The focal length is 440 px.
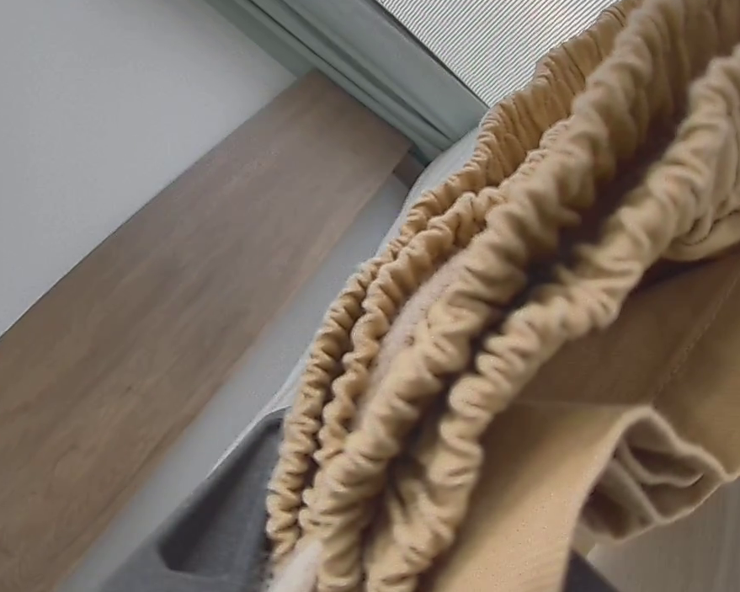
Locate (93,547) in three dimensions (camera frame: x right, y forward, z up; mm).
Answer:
(-500, 709, -502)

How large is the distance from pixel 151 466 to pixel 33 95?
917 millimetres

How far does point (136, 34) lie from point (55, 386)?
0.966m

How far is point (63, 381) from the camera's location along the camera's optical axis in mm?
741

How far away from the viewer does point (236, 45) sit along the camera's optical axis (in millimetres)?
1159

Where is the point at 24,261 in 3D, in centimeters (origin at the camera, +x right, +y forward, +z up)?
(-73.4, 78.0, 3.5)

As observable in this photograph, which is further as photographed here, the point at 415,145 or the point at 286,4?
the point at 415,145

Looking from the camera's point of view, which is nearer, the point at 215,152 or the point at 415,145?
the point at 215,152

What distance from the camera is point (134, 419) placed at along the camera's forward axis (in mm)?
786

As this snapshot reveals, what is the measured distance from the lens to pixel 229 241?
95.8cm

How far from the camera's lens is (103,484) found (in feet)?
2.399

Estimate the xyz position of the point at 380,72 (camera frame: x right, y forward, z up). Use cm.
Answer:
(3.4, 107.1, 59.5)

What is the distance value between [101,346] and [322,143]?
747 mm

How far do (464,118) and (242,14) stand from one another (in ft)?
2.494

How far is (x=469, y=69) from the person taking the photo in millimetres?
1070

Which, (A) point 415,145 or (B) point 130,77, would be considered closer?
(B) point 130,77

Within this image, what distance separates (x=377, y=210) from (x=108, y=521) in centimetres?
94.6

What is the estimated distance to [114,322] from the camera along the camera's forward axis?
81.0 centimetres

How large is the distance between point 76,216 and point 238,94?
0.571m

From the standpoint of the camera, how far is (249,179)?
1.014 m

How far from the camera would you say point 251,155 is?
1.033 meters
